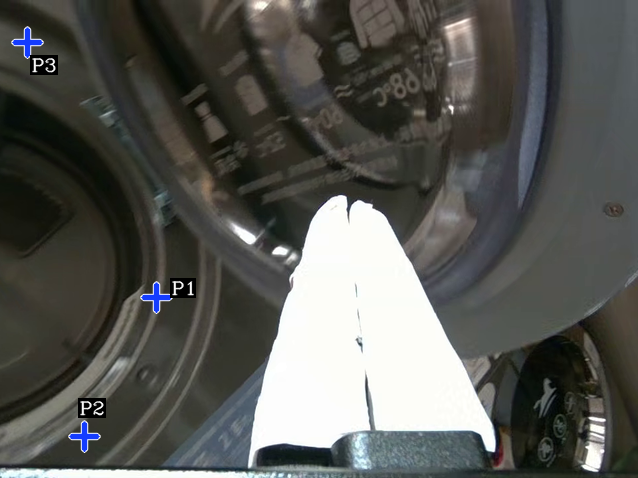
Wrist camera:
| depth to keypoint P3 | 45 cm. |
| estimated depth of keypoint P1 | 55 cm. |
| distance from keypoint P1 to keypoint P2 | 18 cm. |
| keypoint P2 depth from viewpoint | 48 cm. |
